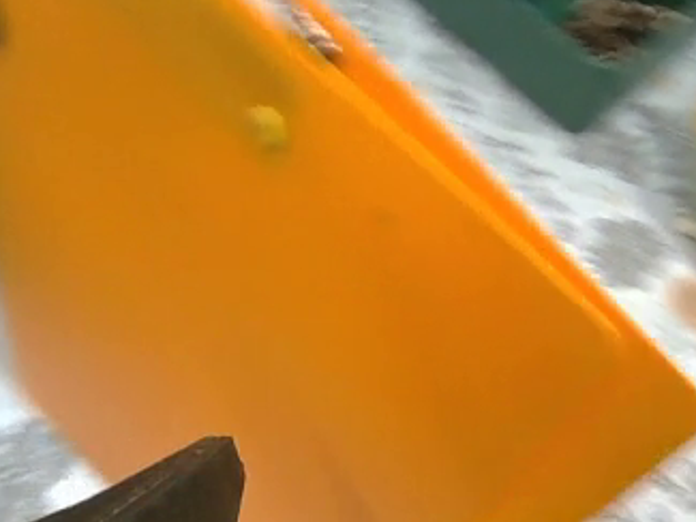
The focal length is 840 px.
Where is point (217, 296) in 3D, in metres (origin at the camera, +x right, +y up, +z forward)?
(-0.032, -0.009, 0.220)

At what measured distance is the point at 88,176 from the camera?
0.239 meters

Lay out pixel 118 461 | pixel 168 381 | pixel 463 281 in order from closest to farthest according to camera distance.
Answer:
pixel 463 281, pixel 168 381, pixel 118 461

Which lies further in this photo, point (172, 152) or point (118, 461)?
point (118, 461)

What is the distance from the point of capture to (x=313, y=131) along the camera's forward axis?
0.155 meters

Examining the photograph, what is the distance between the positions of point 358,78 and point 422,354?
5.4 centimetres

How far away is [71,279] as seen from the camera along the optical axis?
294 millimetres

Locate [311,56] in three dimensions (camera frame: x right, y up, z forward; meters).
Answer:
(-0.006, 0.034, 0.149)

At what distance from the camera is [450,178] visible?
0.139 m

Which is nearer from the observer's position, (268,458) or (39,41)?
(39,41)

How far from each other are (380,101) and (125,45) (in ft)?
0.218

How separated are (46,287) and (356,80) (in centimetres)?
20.4

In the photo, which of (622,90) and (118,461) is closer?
(118,461)

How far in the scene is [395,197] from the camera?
14.8cm

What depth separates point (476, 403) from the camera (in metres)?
0.161

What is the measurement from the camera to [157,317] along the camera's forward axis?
0.255 metres

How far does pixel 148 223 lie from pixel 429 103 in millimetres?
426

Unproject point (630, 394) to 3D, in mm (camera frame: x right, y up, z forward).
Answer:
(46, -22, 130)

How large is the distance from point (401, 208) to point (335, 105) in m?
0.020

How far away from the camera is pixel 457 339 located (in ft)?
0.509

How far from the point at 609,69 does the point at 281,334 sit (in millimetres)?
411

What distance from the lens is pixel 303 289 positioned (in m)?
0.187

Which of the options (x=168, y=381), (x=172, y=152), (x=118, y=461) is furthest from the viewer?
(x=118, y=461)
